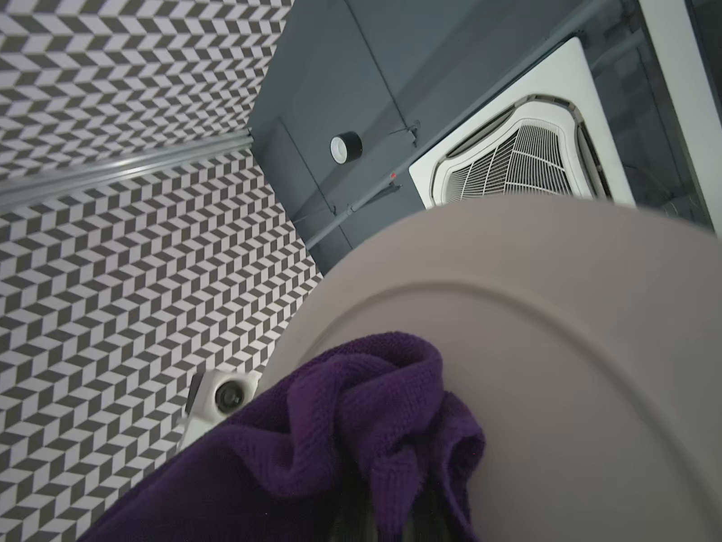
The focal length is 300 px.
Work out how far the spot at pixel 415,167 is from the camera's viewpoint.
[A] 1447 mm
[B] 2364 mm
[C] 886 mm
A
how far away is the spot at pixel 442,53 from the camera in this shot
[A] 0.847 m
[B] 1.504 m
B
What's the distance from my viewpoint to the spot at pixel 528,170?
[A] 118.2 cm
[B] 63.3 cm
A
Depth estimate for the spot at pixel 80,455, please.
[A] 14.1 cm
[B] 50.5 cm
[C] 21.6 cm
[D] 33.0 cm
B
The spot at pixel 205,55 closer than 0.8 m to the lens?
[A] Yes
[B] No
A
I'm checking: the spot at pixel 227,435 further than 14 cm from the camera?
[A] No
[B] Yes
A
